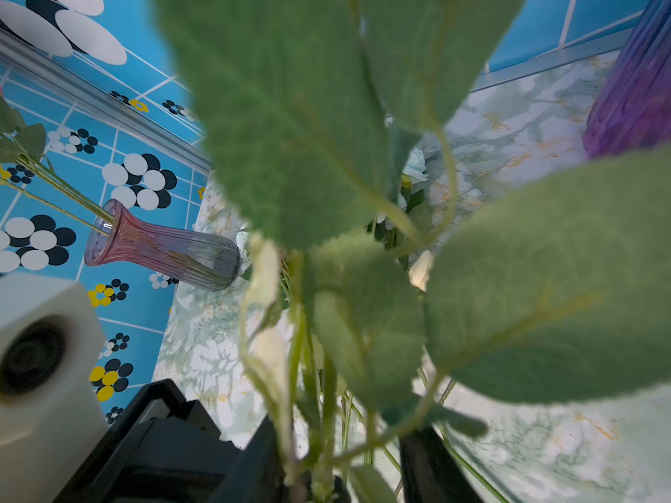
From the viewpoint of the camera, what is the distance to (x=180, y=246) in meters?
0.49

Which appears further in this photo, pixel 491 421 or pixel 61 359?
pixel 491 421

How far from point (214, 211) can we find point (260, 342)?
0.62 metres

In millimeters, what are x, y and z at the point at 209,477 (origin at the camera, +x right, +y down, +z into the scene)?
(-42, 71, 96)

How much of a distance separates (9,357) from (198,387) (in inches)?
20.59

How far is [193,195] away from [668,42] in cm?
86.0

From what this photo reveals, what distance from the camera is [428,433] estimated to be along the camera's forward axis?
0.07 m

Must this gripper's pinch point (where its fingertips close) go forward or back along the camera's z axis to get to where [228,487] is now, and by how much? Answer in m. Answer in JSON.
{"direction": "back", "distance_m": 0.035}

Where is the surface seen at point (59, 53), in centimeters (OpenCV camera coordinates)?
(-50.3, -33.7, 50.8)

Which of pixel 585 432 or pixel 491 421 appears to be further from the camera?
pixel 491 421

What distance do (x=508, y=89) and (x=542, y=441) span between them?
0.37m

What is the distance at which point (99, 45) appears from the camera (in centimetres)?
48.2

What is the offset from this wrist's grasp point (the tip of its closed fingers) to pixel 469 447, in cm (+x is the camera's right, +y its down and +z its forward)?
(13.1, 13.1, 18.3)

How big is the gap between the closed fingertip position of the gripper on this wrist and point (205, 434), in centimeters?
5.8

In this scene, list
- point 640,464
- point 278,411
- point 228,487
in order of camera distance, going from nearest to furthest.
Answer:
point 228,487, point 278,411, point 640,464

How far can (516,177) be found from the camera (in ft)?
1.07

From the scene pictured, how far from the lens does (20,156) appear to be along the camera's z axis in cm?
38.9

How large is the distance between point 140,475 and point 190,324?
55.6 cm

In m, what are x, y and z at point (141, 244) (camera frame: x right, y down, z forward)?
(-0.303, -0.011, 0.439)

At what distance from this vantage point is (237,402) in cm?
46.3

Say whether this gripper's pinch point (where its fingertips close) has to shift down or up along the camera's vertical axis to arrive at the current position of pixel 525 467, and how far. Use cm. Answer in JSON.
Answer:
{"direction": "down", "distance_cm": 13.1}

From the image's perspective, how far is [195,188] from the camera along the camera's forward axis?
789 mm

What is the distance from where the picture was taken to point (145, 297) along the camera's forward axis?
0.69m

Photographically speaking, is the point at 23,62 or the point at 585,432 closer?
the point at 585,432

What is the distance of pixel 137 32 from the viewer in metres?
0.45

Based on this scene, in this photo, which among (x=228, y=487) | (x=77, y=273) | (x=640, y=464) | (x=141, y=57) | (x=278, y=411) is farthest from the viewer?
(x=77, y=273)

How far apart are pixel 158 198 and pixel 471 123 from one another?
71.7 cm
